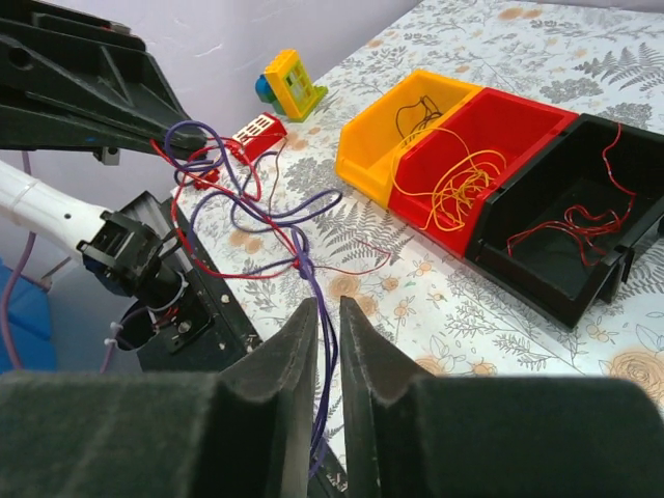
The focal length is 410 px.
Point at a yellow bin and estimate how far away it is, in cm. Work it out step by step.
Pixel: (371, 137)
Edge pixels: (352, 183), (438, 76)
Span in pixels = √((438 - 352)² + (183 - 76)²) = 137 px
True span ≈ 18.1 cm
Depth = focal length × true span / span in pixels = 410 × 18.1 / 137 = 54.2 cm
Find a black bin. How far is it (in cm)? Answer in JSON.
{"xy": [541, 256], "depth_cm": 40.8}
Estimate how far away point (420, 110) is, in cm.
58.2
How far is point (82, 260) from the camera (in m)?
0.49
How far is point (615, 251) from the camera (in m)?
0.30
